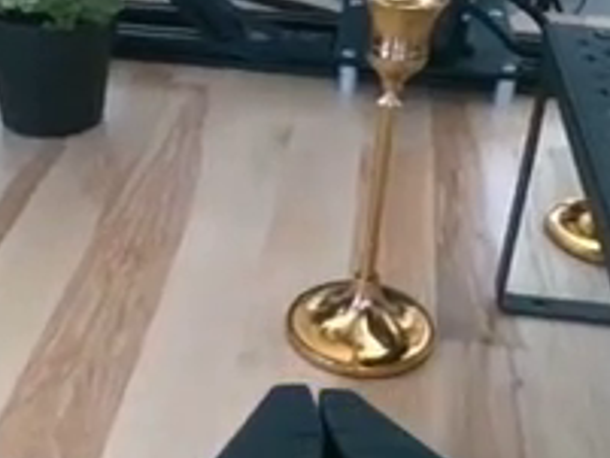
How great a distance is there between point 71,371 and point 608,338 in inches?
9.87

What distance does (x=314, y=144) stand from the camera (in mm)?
629

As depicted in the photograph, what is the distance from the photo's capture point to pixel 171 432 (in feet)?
1.307

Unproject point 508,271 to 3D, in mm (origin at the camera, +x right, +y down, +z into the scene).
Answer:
(97, 21, 485)

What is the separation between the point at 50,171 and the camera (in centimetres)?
57.3

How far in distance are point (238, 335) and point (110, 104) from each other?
26.1cm

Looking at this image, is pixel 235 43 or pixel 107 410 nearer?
pixel 107 410

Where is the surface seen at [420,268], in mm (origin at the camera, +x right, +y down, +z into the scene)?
(58, 21, 515)

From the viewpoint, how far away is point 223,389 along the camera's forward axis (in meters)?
0.423

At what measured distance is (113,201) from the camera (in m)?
0.548

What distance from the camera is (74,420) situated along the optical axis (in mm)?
398

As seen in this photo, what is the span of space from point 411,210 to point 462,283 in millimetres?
73

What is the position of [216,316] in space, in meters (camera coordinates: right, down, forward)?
(-0.043, 0.042, 0.465)

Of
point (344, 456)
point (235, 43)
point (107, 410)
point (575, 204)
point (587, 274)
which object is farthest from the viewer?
point (235, 43)

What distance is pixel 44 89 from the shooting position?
0.588 metres

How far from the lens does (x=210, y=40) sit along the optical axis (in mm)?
715

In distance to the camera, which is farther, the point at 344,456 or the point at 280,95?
the point at 280,95

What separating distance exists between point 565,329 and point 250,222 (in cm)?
17.3

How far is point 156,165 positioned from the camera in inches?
23.24

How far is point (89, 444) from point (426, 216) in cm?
25.0

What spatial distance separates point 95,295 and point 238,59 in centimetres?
29.4

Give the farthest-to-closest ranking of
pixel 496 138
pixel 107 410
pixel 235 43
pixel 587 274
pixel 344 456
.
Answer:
pixel 235 43 > pixel 496 138 > pixel 587 274 > pixel 107 410 > pixel 344 456

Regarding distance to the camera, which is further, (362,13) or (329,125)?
(362,13)
